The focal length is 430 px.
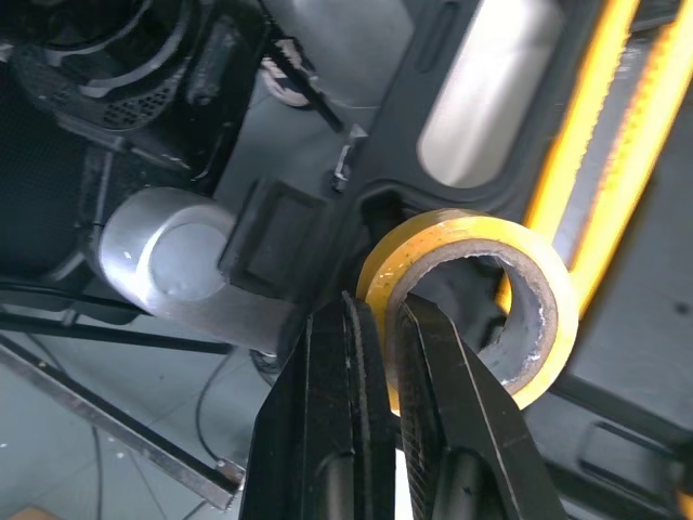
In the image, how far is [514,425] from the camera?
0.206 feet

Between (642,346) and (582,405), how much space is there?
0.082 ft

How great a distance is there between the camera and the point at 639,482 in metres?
0.125

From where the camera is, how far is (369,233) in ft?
0.419

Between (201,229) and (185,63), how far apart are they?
0.332 feet

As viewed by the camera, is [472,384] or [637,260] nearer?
[472,384]

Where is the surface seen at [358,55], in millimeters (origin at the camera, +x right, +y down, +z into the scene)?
(12, -164, 338)

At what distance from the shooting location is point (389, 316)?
0.308 feet

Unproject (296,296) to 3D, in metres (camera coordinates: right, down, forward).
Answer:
(-0.014, 0.010, 0.119)

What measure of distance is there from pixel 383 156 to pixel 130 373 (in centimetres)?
95.3

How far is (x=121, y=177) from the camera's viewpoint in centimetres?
28.5

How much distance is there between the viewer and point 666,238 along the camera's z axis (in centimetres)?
12.4

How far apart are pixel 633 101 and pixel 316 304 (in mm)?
114

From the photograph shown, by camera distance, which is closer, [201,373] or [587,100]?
[587,100]

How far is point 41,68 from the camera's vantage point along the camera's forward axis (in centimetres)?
23.6

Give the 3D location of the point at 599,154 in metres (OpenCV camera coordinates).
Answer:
(0.077, -0.032, 0.127)

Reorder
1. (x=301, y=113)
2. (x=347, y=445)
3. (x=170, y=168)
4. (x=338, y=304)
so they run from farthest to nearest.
(x=301, y=113) → (x=170, y=168) → (x=338, y=304) → (x=347, y=445)

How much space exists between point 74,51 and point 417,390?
24.4 centimetres

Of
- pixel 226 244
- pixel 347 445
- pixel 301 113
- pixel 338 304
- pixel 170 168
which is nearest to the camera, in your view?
pixel 347 445

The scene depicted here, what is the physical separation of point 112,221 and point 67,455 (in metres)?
0.829

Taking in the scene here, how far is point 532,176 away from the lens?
12.7 cm

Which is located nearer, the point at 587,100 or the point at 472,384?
the point at 472,384

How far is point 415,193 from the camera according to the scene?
127mm
